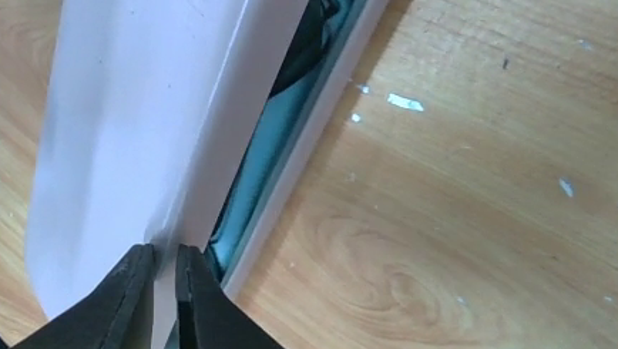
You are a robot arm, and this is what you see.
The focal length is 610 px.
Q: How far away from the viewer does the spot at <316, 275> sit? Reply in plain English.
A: The spot at <316, 275> appears at a camera distance of 17.9 centimetres.
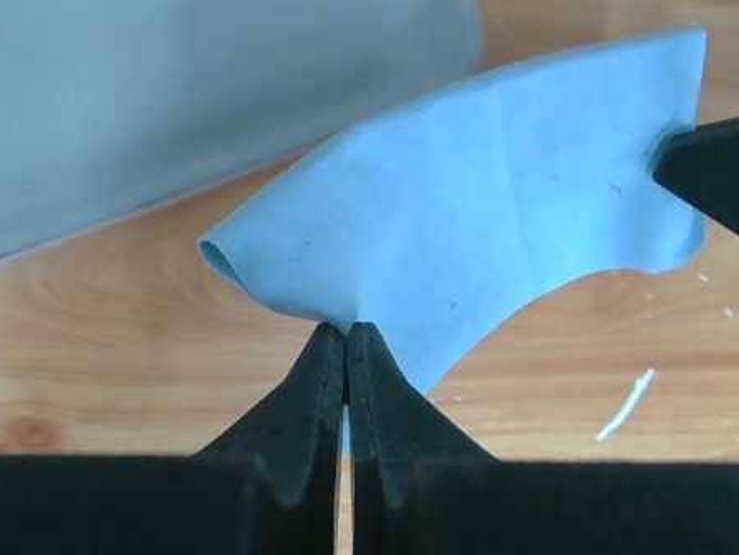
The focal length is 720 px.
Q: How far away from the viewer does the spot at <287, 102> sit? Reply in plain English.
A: The spot at <287, 102> appears at a camera distance of 20.6 centimetres.
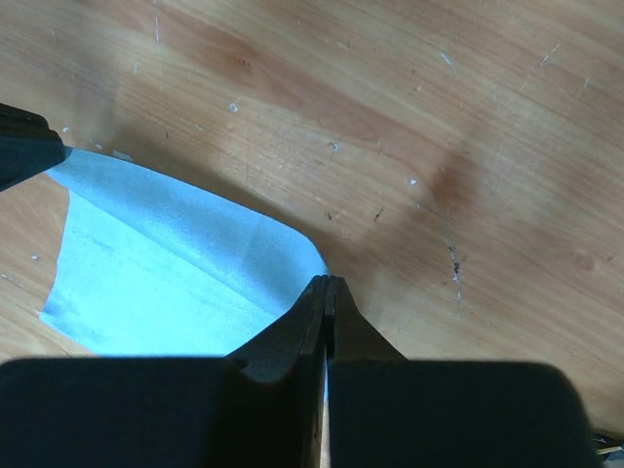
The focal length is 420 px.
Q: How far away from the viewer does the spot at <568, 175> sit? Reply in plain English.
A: The spot at <568, 175> appears at a camera distance of 12.7 centimetres.
